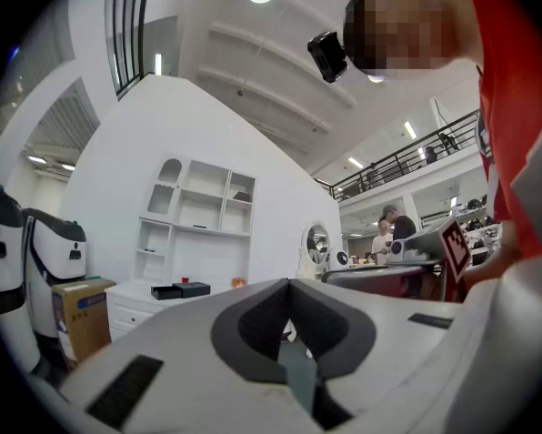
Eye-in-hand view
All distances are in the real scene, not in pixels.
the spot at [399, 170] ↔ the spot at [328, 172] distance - 3.3 m
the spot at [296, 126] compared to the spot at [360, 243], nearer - the spot at [296, 126]
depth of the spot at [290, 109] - 4.0 m
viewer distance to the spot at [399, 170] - 2.8 m
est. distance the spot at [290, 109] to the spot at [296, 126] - 0.8 m
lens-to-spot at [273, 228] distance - 1.7 m
